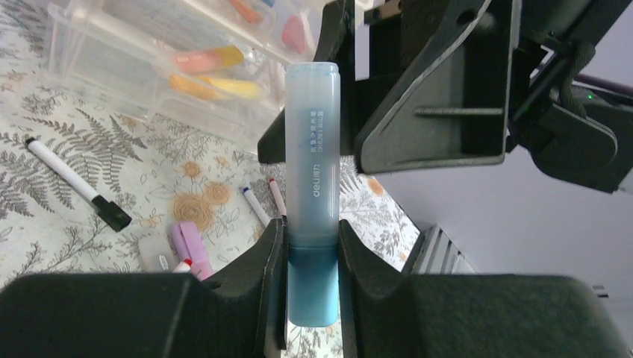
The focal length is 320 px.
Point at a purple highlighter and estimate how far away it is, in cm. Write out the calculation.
Location: (185, 235)
Edge pixels: (179, 255), (203, 246)
Size in the image = sqrt((203 - 179)^2 + (255 - 246)^2) = 26 px
Actual size: about 2.2 cm
Depth = focal length * actual size / size in the image = 320 * 2.2 / 26 = 27.1 cm
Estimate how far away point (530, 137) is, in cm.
21.3
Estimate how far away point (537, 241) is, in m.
0.609
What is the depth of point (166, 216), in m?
0.308
